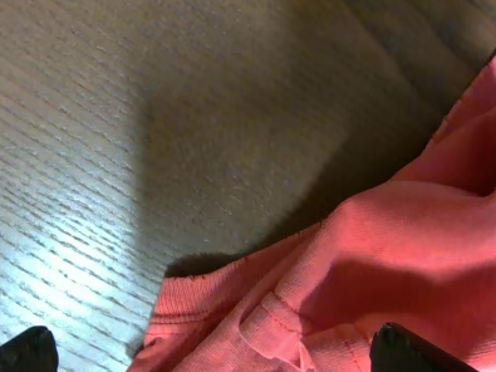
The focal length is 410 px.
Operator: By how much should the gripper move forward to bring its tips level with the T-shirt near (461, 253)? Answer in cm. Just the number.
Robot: 4.8
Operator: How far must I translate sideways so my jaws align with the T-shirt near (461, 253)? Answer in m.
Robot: right 0.087
